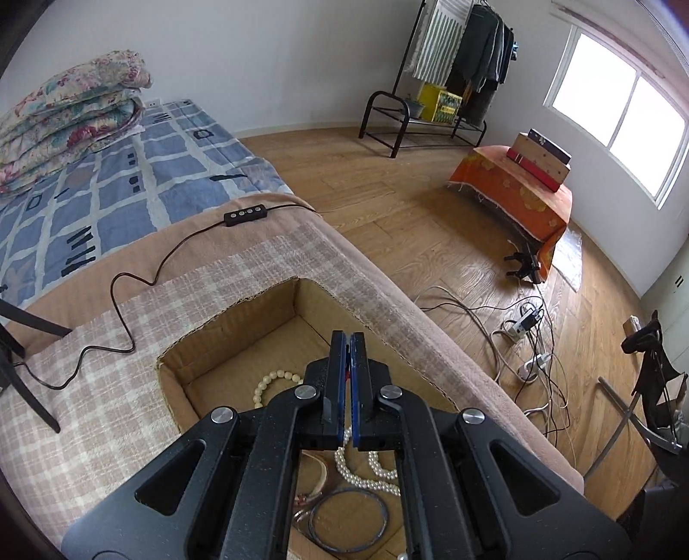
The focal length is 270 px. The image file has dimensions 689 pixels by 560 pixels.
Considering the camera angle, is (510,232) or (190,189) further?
(510,232)

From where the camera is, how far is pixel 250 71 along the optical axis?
41.84 inches

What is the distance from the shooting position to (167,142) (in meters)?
0.575

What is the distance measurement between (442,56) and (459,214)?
1167 millimetres

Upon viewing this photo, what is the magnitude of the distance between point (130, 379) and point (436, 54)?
2.030 m

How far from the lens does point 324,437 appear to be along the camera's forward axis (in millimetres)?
65

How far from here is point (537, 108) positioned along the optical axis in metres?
1.887

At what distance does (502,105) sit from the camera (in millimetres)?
2149

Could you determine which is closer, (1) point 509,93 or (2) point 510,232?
(2) point 510,232

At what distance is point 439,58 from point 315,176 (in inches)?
49.68

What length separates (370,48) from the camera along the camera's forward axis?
4.431 ft

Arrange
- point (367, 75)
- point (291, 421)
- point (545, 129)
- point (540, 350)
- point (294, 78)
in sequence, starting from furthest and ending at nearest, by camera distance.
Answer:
point (545, 129)
point (367, 75)
point (294, 78)
point (540, 350)
point (291, 421)

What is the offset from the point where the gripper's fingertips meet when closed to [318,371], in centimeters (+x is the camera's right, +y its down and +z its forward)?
(-1.0, 0.3, -3.5)

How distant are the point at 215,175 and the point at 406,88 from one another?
69.59 inches

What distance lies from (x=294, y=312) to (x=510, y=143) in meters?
3.139

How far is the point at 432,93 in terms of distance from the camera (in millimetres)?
1518

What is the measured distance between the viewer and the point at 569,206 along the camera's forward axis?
3.793ft

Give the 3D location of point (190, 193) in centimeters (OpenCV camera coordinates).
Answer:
(-29.5, -14.9, 42.8)

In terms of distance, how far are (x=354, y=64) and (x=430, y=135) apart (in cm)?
109.6

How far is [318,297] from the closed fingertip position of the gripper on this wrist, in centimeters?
12.8

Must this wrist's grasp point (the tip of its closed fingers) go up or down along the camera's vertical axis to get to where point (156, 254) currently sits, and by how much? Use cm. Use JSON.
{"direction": "up", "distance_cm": 5.9}

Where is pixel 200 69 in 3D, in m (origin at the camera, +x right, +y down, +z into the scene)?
(-0.714, -0.999, 0.872)

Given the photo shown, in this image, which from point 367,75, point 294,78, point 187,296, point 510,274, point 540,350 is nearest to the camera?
point 187,296

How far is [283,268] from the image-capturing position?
0.337 meters

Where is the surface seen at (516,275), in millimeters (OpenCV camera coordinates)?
(739, 14, 974)

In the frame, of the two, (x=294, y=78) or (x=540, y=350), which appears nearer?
(x=540, y=350)

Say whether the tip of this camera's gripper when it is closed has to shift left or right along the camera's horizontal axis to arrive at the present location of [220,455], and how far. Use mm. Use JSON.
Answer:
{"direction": "left", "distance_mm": 31}
